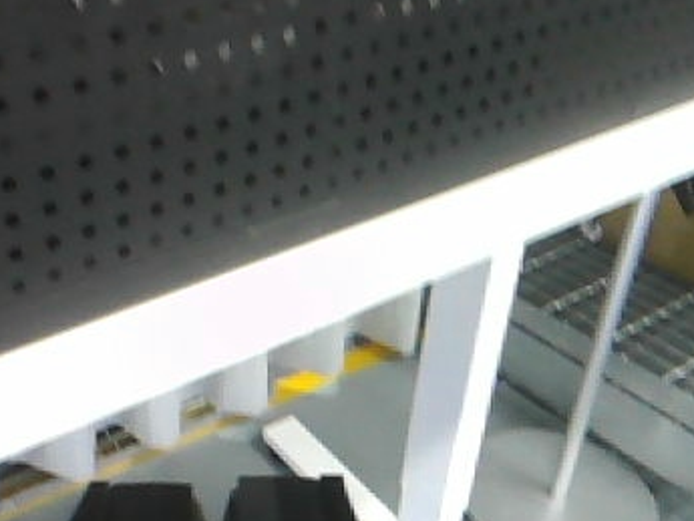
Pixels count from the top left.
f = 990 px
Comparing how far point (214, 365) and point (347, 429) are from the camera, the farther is point (347, 429).
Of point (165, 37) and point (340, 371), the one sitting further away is point (340, 371).
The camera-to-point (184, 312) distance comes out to 43.6 centimetres.
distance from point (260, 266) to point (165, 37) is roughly 13.0 centimetres
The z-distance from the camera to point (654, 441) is 150.5 centimetres.
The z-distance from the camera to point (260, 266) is 46.2 centimetres.
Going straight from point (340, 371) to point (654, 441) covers 50.4 centimetres.
